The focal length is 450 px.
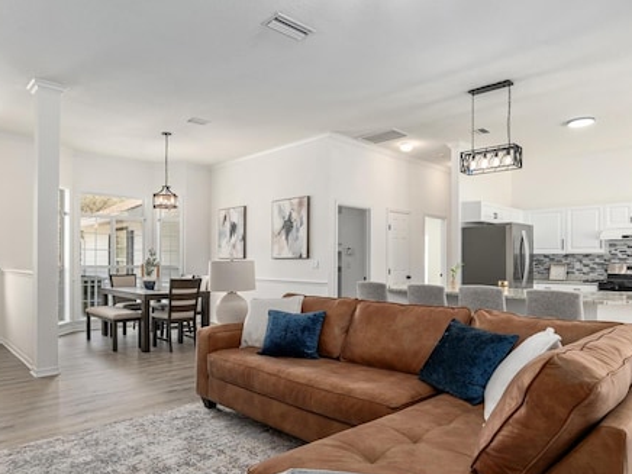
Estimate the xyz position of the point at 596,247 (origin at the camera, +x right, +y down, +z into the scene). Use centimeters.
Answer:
(418, 16, 681)

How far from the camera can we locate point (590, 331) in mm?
2377

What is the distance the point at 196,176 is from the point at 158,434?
597 centimetres

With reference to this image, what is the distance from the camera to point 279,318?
3.44 metres

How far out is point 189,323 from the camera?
6635 mm

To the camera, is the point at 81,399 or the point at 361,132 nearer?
the point at 81,399

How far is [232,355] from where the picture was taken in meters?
3.29

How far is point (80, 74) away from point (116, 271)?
418cm

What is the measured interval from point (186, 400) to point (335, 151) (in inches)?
153

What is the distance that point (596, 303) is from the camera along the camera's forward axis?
154 inches

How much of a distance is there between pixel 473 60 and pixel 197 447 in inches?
147

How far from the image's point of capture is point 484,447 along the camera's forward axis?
146 cm

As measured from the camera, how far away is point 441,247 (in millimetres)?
8222

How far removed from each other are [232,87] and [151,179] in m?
4.07

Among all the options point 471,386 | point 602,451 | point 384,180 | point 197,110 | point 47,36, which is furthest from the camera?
point 384,180

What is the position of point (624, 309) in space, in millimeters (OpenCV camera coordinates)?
(2788, 663, 4108)

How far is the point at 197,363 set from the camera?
3502 mm

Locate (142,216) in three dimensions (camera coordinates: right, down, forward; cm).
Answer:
(-310, -35, 797)

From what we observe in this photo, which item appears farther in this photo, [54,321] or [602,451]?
[54,321]

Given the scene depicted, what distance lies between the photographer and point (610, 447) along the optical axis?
1243 millimetres

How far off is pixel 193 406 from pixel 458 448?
241 centimetres

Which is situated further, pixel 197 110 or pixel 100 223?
pixel 100 223

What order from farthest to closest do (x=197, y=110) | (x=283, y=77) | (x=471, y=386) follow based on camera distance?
(x=197, y=110) > (x=283, y=77) > (x=471, y=386)
